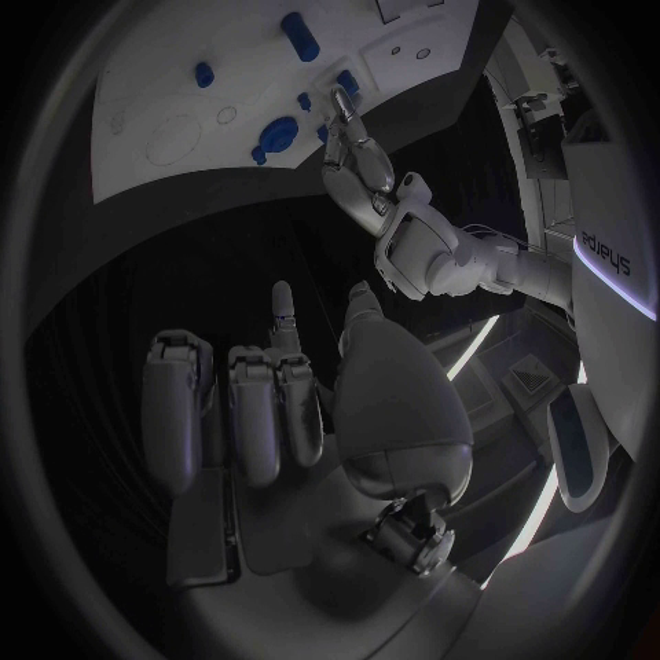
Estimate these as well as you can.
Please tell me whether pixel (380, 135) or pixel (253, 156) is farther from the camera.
pixel (380, 135)
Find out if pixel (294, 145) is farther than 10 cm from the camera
yep
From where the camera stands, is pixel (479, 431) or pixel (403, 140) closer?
pixel (403, 140)
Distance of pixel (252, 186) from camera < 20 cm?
nope
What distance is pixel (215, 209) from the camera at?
about 32.4 cm
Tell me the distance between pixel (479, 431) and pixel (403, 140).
about 242.2 cm
